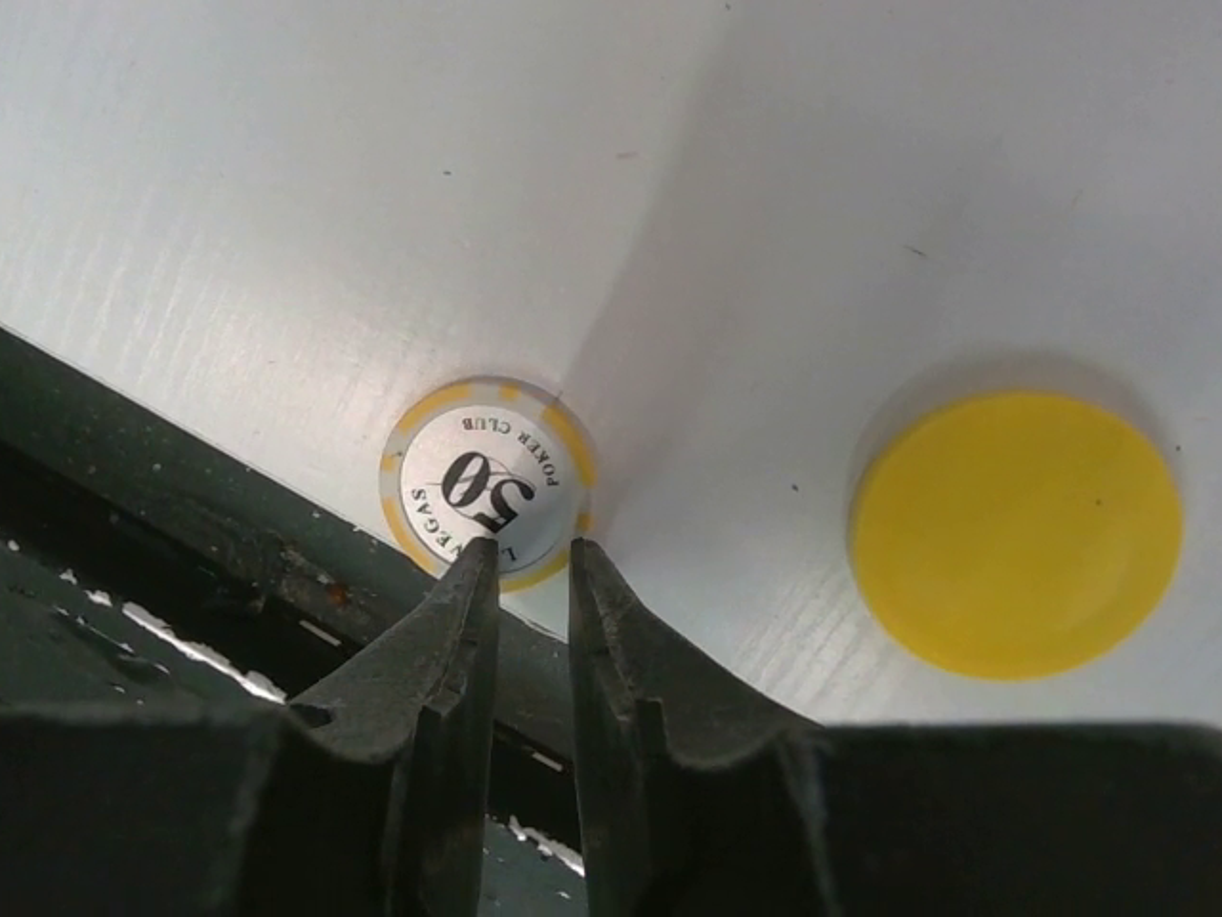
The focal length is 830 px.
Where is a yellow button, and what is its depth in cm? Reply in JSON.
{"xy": [1016, 516], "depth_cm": 13.3}
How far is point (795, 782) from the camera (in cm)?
3.3
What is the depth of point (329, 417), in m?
0.15
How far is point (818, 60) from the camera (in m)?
0.12
